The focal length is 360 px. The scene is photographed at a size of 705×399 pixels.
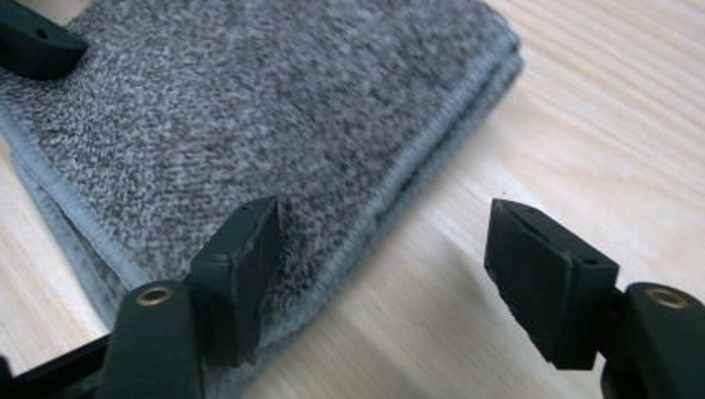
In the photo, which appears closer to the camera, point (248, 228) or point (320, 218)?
point (248, 228)

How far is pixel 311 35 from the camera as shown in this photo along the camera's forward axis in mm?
118

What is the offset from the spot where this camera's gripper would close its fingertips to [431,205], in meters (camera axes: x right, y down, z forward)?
(0.018, -0.004, 0.009)

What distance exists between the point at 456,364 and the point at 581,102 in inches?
4.21

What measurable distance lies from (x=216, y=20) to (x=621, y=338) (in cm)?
12.4

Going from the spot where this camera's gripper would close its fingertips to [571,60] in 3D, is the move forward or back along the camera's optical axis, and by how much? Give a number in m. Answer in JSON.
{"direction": "forward", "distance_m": 0.031}

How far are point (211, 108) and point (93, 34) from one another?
0.216 feet

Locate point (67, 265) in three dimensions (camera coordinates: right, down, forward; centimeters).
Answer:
(-9.1, 2.1, 11.5)

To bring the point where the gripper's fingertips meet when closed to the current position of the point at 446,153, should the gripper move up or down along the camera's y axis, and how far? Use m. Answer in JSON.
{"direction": "up", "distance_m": 0.021}

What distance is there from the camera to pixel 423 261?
0.114 meters

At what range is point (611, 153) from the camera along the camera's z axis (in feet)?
0.419

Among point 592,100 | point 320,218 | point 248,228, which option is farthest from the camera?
point 592,100

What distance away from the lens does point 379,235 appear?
0.366 feet

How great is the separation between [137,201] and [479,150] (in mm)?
108

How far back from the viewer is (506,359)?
104 mm

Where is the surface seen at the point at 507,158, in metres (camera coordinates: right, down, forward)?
(0.055, -0.014, 0.127)

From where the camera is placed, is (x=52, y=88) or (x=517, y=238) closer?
(x=517, y=238)

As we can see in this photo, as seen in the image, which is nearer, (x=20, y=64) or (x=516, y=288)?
(x=516, y=288)

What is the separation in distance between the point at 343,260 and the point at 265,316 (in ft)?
0.094

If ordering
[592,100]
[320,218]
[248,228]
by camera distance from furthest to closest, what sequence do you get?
[592,100], [320,218], [248,228]

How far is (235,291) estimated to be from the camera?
6.3cm

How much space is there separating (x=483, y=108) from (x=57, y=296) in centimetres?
14.7

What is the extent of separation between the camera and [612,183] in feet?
0.405

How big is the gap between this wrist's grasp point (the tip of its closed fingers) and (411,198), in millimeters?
12

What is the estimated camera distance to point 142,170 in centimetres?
9.2

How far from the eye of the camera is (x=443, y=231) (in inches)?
4.64

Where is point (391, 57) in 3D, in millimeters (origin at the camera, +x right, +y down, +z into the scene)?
(13, -45, 114)
